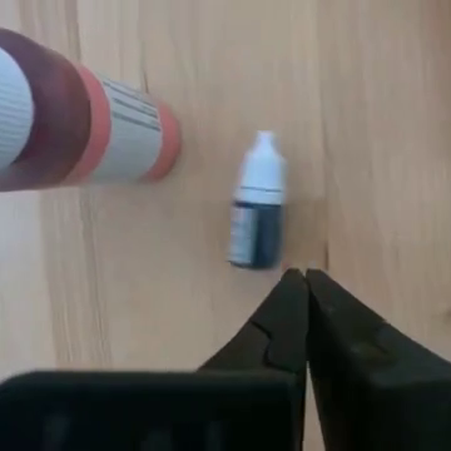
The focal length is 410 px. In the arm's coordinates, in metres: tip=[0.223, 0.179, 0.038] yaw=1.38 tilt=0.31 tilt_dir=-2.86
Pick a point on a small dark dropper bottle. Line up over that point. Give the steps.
Small dark dropper bottle: pixel (256, 223)
Going straight down, the gripper lands at: (315, 260)
Error right in the image ~ -0.020 m
Error up in the image ~ 0.015 m
Image right, in the arm's axes = (cos(yaw), sin(yaw)) = (cos(1.38), sin(1.38)) = (0.190, 0.982)
Image up, in the arm's axes = (-sin(yaw), cos(yaw)) = (-0.982, 0.190)
Move = error right * image right + error up * image up = -0.020 * (0.190, 0.982) + 0.015 * (-0.982, 0.190) = (-0.019, -0.017) m
Goal = tip + move = (0.223, 0.179) + (-0.019, -0.017) = (0.204, 0.162) m
Length of the move = sqrt((-0.019)**2 + (-0.017)**2) = 0.025 m
Lined up before the move (within 0.02 m)? 0.025 >= 0.02, so no
